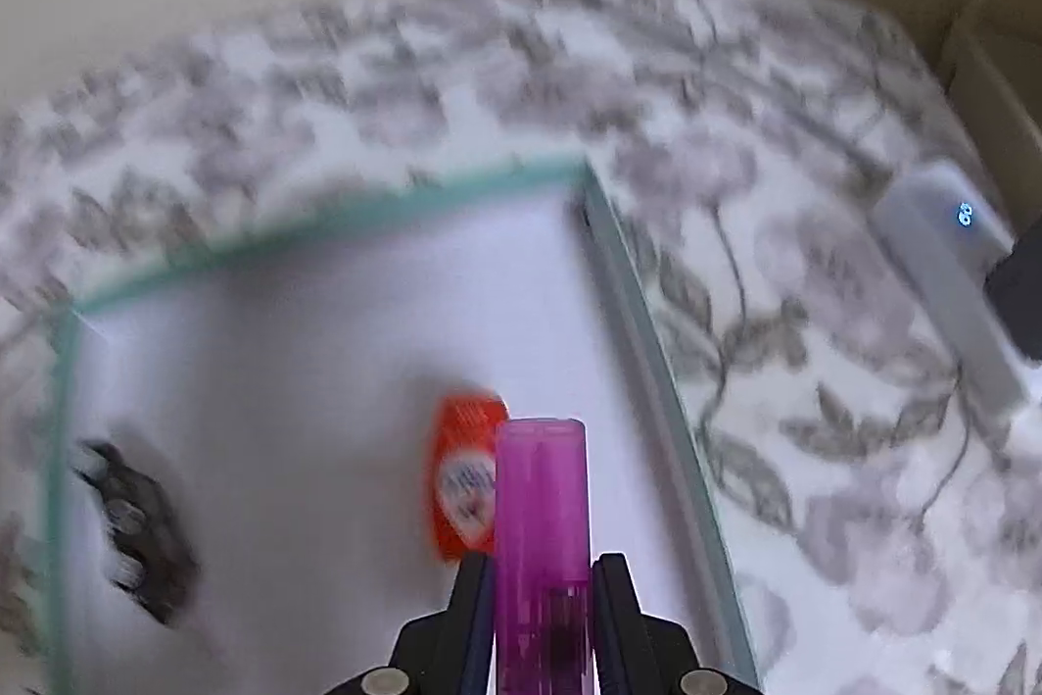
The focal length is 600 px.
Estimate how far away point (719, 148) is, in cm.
25.3
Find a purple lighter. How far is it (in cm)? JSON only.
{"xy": [544, 488], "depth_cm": 12.3}
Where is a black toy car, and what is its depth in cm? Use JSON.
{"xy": [158, 568], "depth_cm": 16.1}
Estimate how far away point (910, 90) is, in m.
0.28
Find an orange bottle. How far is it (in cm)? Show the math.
Pixel: (462, 471)
Edges: (453, 560), (473, 392)
Span in pixels = √((473 - 453)² + (560 - 392)²) = 169 px
True span ≈ 5.1 cm
Depth = focal length × true span / span in pixels = 600 × 5.1 / 169 = 18.1 cm
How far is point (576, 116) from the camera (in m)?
0.26
